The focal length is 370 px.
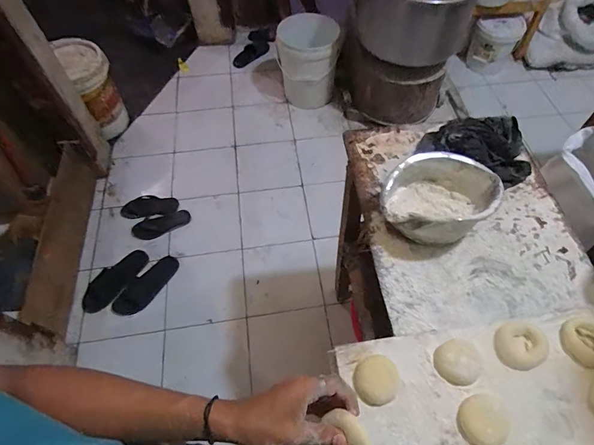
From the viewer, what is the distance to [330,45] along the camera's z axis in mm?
1801

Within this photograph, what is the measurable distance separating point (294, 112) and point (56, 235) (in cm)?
121.6

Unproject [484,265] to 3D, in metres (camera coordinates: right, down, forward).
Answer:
(0.337, 0.078, 0.644)

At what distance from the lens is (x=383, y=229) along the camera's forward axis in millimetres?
695

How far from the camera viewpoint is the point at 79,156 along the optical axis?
160.2 cm

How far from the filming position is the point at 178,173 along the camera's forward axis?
5.705ft

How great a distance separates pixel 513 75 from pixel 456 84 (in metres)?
0.376

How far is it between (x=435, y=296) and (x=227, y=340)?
0.948 metres

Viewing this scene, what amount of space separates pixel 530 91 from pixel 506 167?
1.738 m

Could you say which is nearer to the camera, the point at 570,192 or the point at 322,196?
the point at 570,192

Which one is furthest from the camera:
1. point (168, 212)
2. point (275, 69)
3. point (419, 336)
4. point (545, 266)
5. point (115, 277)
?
point (275, 69)

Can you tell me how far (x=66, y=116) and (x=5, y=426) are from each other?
5.064 feet

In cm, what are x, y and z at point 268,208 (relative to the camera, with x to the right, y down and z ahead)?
(-12.2, -6.0, 163.9)

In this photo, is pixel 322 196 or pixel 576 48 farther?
pixel 576 48

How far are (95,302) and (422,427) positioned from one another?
1.304 metres

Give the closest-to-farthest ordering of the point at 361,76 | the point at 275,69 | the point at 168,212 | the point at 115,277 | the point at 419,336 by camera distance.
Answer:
the point at 419,336 → the point at 115,277 → the point at 168,212 → the point at 361,76 → the point at 275,69

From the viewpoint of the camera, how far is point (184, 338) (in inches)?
53.87

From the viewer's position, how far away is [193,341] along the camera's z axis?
1365mm

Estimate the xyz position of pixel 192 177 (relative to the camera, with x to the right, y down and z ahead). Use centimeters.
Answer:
(-47.5, -20.6, 174.3)

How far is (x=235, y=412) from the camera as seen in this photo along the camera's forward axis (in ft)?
1.203

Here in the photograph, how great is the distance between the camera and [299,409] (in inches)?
14.40

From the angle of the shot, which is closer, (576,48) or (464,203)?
(464,203)

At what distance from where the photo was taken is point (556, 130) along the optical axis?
202.2 centimetres
